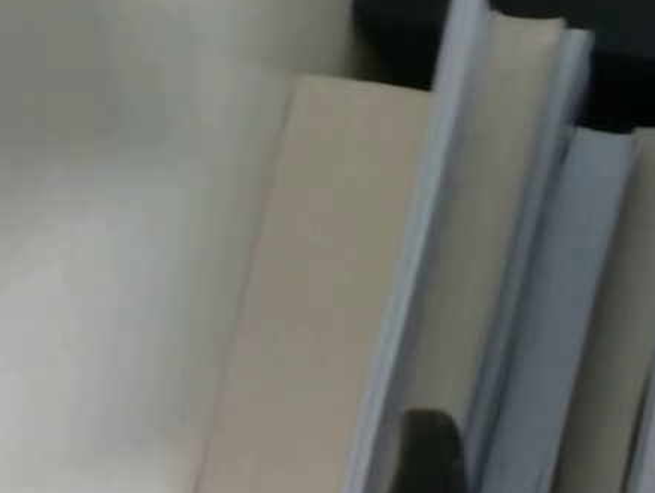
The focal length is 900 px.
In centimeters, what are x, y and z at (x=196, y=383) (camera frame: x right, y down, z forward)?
(-3.1, 3.2, 21.0)

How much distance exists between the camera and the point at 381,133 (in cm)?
20.2

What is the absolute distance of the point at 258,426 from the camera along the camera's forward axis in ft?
0.66

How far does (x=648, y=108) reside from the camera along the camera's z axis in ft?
0.77

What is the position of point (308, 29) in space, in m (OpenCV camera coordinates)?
(-0.005, -0.056, 0.232)

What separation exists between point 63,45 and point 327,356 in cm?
8.7

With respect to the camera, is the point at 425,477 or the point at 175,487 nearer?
the point at 425,477

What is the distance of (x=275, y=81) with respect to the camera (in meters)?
0.22

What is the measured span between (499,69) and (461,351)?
0.06 metres

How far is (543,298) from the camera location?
0.641ft

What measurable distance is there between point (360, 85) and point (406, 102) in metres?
0.01

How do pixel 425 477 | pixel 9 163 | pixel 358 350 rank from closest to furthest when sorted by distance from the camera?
pixel 425 477 < pixel 9 163 < pixel 358 350

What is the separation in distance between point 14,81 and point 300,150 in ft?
0.27

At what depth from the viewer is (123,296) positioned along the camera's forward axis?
17.8cm

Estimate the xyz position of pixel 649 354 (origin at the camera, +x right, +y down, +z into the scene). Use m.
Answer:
(0.068, 0.023, 0.191)

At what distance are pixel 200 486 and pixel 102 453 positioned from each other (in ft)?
0.10

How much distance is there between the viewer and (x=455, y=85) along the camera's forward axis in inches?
7.34

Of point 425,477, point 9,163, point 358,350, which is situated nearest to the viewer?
point 425,477

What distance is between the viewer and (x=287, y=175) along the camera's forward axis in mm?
210

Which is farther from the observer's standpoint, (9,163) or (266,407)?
(266,407)

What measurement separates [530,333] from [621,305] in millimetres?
20

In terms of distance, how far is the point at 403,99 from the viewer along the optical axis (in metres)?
0.20

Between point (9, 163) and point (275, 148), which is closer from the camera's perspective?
point (9, 163)
